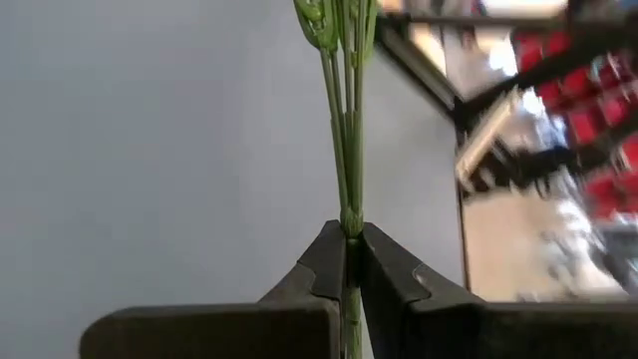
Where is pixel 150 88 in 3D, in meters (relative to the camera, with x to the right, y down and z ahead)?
(-0.114, -0.062, 0.212)

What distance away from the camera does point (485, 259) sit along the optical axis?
89.67 inches

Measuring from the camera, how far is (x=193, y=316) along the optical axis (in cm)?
3.5

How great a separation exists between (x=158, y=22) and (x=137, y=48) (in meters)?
0.031

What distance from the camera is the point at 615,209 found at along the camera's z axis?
10.928 feet

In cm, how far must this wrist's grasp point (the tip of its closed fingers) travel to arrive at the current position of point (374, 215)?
22.0

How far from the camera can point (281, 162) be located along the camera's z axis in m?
0.267

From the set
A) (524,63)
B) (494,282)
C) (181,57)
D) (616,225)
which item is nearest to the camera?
(181,57)

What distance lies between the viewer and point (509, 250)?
2.615 metres

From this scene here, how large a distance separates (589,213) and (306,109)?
4309 millimetres

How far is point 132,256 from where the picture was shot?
6.83 inches

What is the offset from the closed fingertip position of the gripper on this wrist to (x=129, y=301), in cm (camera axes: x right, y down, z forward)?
(-11.0, 4.3, 5.6)

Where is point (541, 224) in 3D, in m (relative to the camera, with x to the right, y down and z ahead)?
(2.297, 0.444, 3.350)

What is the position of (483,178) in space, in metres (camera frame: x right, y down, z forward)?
(0.324, -0.009, 0.645)

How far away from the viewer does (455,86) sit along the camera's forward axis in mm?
545

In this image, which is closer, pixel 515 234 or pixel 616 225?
pixel 515 234

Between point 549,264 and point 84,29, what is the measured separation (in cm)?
388.6

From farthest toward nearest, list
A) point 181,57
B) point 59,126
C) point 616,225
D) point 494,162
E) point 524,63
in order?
point 616,225, point 494,162, point 524,63, point 181,57, point 59,126

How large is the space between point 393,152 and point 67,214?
0.319 metres

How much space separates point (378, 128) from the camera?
0.386 meters

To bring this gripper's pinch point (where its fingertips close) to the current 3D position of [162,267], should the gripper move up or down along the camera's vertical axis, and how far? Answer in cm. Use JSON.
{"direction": "down", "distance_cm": 2.9}

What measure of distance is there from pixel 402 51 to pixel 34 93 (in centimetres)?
42.8

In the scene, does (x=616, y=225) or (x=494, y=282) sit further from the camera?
(x=616, y=225)

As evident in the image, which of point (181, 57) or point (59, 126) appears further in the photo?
point (181, 57)

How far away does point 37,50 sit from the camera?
17.5 centimetres

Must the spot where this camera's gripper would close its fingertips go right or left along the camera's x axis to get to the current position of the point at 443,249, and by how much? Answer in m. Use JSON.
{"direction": "right", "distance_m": 0.137}

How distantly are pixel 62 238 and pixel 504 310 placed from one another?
19.1 cm
